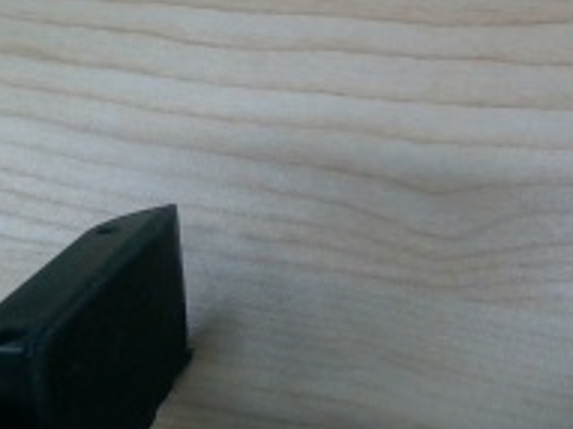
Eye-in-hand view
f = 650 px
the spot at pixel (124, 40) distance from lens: 5 in
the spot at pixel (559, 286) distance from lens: 4 in
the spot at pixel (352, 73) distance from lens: 5 in
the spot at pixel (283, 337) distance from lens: 4 in
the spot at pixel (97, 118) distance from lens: 5 in
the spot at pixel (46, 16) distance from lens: 6 in
